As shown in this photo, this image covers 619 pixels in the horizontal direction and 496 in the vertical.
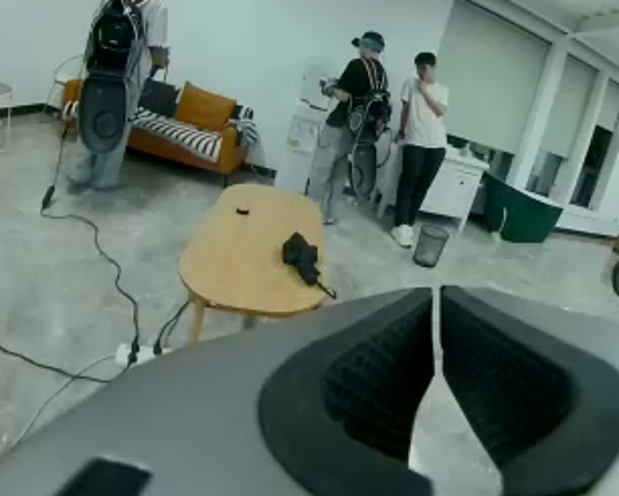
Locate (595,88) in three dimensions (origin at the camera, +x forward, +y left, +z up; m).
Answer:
(2.437, -3.745, 1.971)

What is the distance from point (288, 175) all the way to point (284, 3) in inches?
63.06

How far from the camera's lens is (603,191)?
3.091m

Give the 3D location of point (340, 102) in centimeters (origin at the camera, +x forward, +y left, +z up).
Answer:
(202.5, -17.2, 101.6)

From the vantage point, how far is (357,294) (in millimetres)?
1772

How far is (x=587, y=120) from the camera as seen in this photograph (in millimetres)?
2652

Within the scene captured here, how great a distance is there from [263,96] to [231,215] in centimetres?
187.0

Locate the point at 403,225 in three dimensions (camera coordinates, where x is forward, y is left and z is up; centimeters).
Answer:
(244.8, -74.8, 16.1)

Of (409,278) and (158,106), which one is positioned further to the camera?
(158,106)

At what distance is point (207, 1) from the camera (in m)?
2.343

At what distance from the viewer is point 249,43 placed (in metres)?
2.516

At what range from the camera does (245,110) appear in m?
2.790

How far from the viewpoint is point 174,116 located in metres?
2.724

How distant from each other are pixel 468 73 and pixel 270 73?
6.905 ft

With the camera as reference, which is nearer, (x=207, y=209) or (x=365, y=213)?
(x=207, y=209)

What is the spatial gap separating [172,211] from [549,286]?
2.846m

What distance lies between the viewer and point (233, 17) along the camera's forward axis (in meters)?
2.406

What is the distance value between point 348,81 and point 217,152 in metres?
1.171

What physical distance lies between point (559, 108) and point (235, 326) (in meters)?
4.169

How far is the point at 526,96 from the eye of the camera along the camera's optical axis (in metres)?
2.650

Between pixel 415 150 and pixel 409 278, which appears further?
pixel 415 150
